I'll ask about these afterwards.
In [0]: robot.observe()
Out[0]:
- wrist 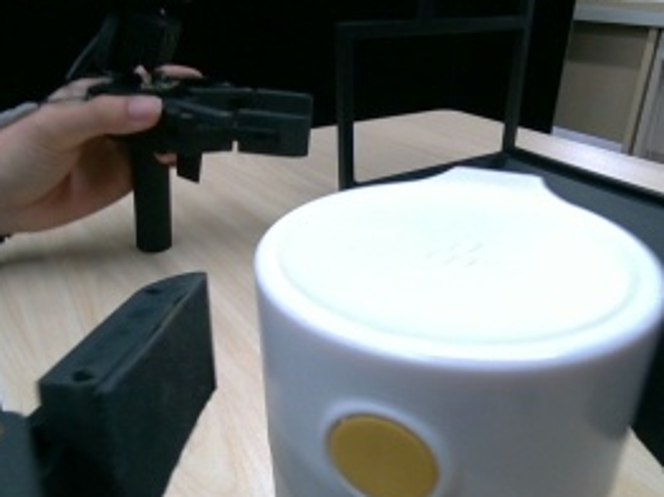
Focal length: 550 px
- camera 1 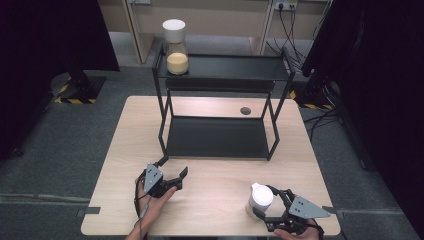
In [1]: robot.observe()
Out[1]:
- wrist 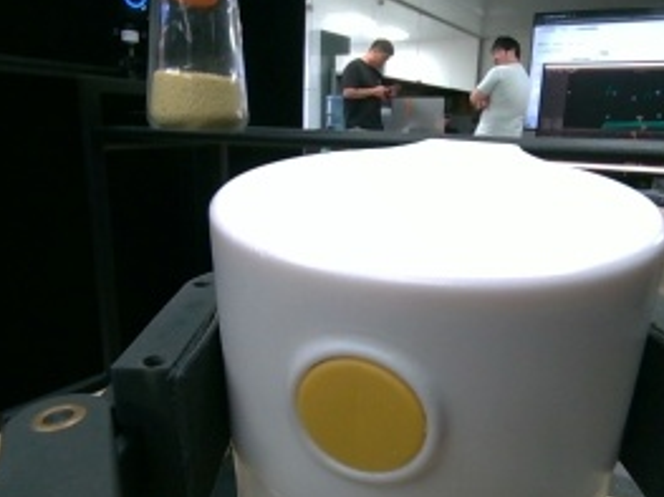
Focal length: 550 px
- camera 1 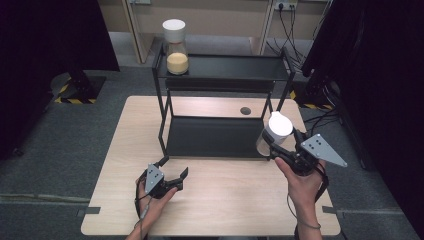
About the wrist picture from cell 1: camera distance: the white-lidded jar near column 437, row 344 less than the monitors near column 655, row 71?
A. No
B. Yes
B
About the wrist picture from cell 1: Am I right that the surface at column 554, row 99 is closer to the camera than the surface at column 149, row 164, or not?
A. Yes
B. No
B
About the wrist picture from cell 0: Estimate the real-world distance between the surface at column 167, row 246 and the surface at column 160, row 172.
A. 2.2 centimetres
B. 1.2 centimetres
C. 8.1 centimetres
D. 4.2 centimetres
D
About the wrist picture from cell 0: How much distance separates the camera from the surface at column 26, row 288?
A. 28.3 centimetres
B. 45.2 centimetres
A
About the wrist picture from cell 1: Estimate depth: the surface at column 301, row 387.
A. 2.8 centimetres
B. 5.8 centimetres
B
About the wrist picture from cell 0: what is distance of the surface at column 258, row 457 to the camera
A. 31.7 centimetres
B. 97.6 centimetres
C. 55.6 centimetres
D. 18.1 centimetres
D
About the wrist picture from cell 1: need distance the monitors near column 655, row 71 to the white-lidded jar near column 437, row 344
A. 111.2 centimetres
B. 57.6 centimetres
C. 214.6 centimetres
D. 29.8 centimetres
C
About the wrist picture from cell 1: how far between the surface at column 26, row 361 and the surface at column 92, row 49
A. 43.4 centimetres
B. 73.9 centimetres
B
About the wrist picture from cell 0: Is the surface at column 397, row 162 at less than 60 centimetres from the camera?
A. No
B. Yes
B
